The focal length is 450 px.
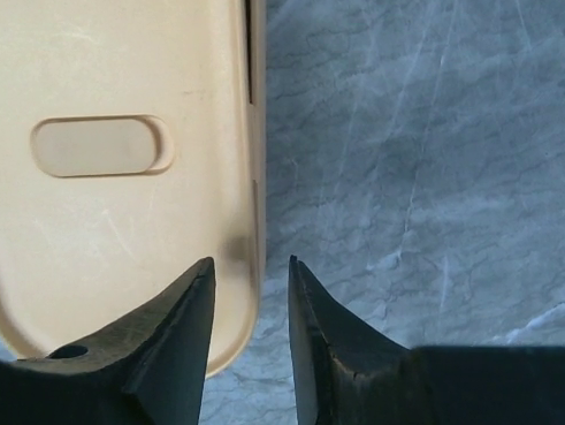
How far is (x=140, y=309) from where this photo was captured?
3.88 inches

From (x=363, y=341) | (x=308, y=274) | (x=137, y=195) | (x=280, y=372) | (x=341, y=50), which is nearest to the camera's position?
(x=363, y=341)

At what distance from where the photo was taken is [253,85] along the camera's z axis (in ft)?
0.448

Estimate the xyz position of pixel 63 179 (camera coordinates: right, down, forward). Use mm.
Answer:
(-73, -11, 148)

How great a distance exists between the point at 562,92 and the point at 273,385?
0.617 feet

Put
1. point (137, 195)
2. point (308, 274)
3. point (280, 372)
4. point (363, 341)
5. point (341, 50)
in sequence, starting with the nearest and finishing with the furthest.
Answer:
point (363, 341), point (308, 274), point (137, 195), point (341, 50), point (280, 372)

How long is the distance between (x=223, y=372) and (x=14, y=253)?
12.3 cm

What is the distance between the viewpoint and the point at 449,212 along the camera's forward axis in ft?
0.658

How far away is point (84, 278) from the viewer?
161 mm

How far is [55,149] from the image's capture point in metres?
0.143

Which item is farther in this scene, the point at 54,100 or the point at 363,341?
the point at 54,100

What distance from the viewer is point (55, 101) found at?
0.138 m

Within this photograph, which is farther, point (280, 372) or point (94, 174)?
point (280, 372)

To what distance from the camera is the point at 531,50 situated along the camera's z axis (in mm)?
177

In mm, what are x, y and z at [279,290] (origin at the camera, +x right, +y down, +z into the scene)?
(-2, 37, 217)

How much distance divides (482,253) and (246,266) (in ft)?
0.376

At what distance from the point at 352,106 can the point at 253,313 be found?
0.302 feet

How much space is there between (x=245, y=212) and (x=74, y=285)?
7.1 cm

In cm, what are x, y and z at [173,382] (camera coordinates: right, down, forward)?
(-2.3, 3.6, 9.4)

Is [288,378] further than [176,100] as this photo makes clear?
Yes

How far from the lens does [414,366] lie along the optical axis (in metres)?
0.037

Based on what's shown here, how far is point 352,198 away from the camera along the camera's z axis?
20.0 centimetres
